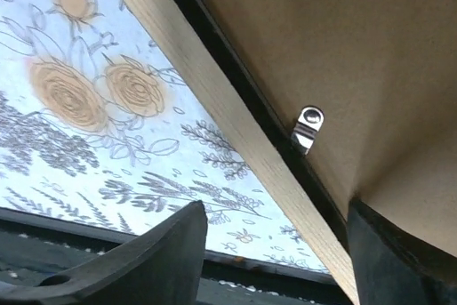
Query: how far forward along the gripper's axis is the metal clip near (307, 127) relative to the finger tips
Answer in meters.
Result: 0.011 meters more.
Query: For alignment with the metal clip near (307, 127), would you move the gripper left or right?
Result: Going by the photo, right.
